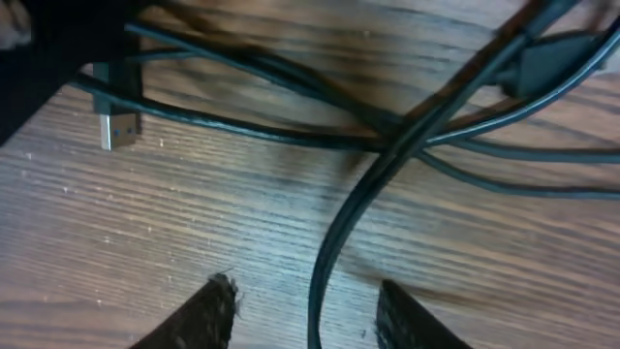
* **range to point [487, 203]:** 11.6 centimeters
* **point [544, 40] distance from lens:** 9.4 centimeters
* **closest between point [437, 119] and point [54, 166]:** point [437, 119]
* **distance between point [548, 237] and point [301, 125]:** 10.2 centimeters
* **point [301, 125] depth from viewpoint:** 11.5 centimeters
* **sensor-to-point [548, 237] distance:** 11.8 centimeters
